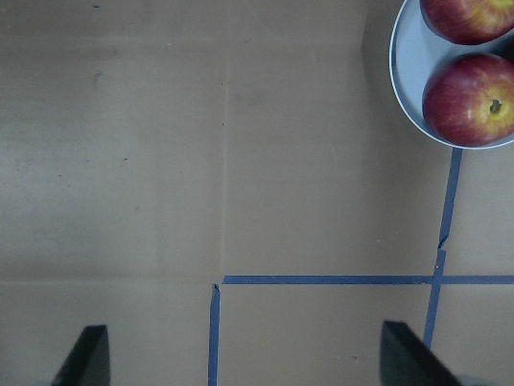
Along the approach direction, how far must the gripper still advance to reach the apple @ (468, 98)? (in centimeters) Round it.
22 centimeters forward.

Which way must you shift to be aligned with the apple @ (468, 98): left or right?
For the apple @ (468, 98), it's right.

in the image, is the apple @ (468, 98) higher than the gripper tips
Yes.

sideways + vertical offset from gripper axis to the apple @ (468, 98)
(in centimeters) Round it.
Go 20 centimeters right and 10 centimeters up.

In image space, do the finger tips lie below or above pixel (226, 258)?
In the photo, the finger tips are below pixel (226, 258).

